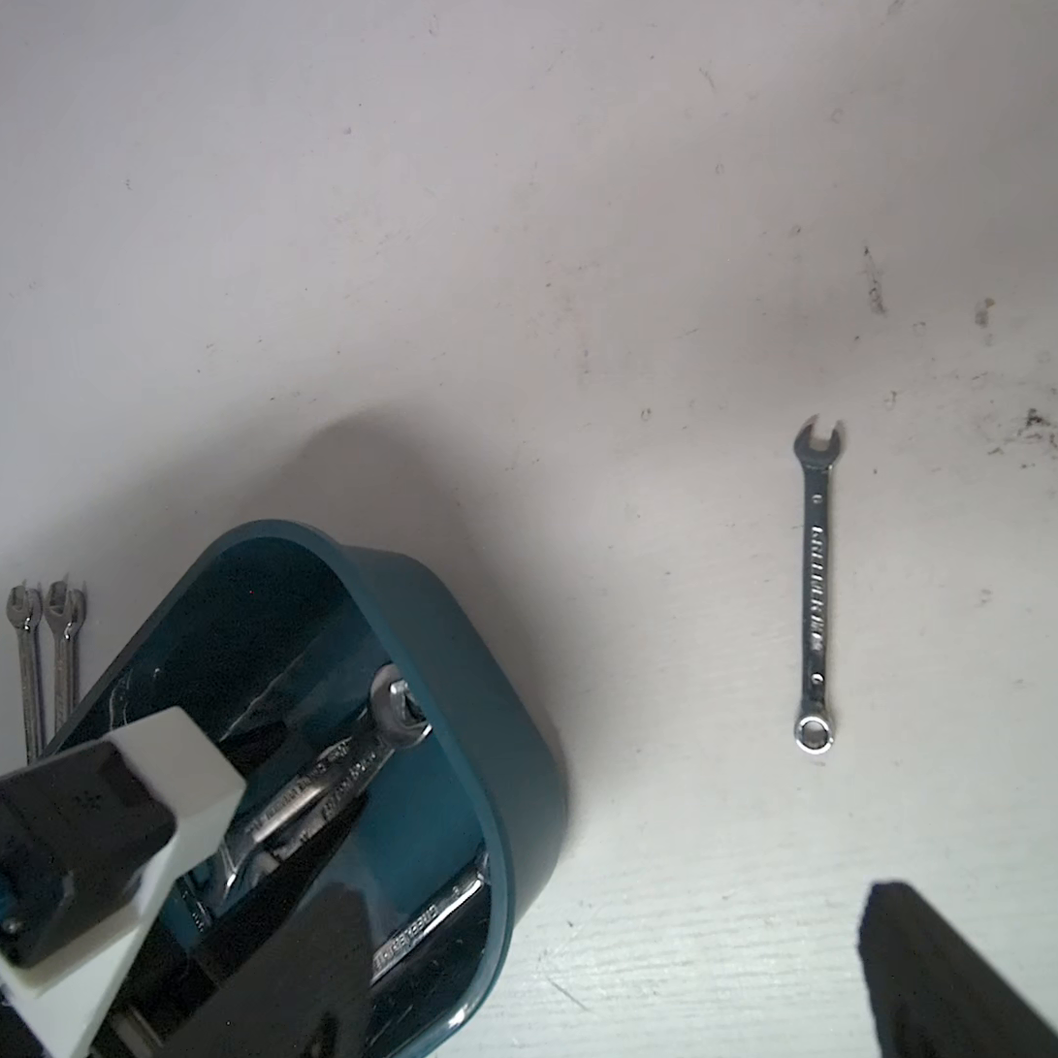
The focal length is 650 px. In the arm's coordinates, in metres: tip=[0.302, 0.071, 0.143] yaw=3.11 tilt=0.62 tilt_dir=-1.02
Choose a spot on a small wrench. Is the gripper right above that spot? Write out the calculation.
Small wrench: at (817, 458)
Spot straight below the gripper: (760, 723)
Gap right in the picture ≈ 0.019 m
Gap up in the picture ≈ 0.083 m
Picture right, in the arm's axes = (cos(yaw), sin(yaw)) = (cos(3.11), sin(3.11)) = (-1.000, 0.032)
Picture up, in the arm's axes = (-sin(yaw), cos(yaw)) = (-0.032, -1.000)
Move = gap right × picture right + gap up × picture up = 0.019 × (-1.000, 0.032) + 0.083 × (-0.032, -1.000) = (-0.022, -0.082) m
Goal = tip + move = (0.302, 0.071) + (-0.022, -0.082) = (0.280, -0.011) m
Length of the move = √((-0.022)² + (-0.082)²) = 0.085 m
Lined up (within 0.02 m)? 0.085 ≥ 0.02, so no
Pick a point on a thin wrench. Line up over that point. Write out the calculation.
Thin wrench: at (60, 599)
Spot straight below the gripper: (760, 723)
Gap right in the picture ≈ -0.375 m
Gap up in the picture ≈ 0.032 m
Picture right, in the arm's axes = (cos(yaw), sin(yaw)) = (cos(3.11), sin(3.11)) = (-1.000, 0.032)
Picture up, in the arm's axes = (-sin(yaw), cos(yaw)) = (-0.032, -1.000)
Move = gap right × picture right + gap up × picture up = -0.375 × (-1.000, 0.032) + 0.032 × (-0.032, -1.000) = (0.374, -0.044) m
Goal = tip + move = (0.302, 0.071) + (0.374, -0.044) = (0.676, 0.027) m
Length of the move = √(0.374² + (-0.044)²) = 0.377 m
Lined up before the move (within 0.02 m)? 0.377 ≥ 0.02, so no
